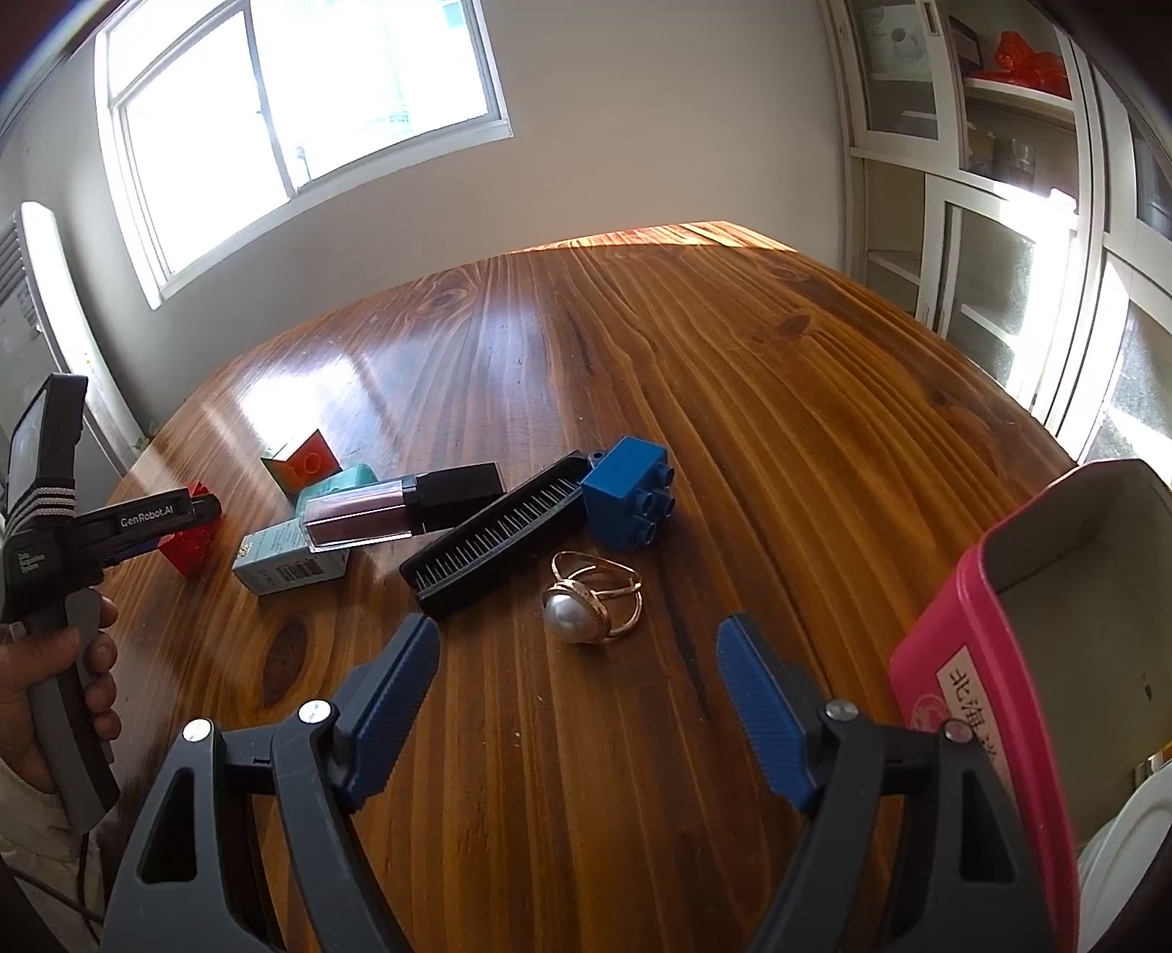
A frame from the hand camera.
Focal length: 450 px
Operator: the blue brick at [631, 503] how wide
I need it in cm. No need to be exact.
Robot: Roughly 4 cm.
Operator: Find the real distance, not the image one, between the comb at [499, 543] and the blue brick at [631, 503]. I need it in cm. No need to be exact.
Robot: I'd say 5 cm.
